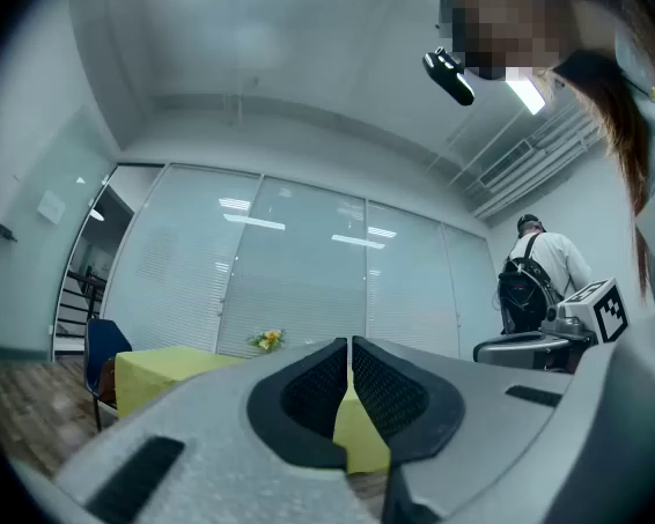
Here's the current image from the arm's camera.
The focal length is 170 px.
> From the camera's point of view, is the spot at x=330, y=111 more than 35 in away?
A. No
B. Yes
B. Yes
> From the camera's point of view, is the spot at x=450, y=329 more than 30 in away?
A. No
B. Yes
B. Yes
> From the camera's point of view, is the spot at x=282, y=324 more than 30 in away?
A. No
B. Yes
B. Yes
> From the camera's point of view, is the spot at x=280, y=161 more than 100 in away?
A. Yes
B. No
B. No
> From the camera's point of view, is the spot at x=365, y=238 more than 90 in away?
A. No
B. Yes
A. No
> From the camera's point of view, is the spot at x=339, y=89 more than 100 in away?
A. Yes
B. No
B. No
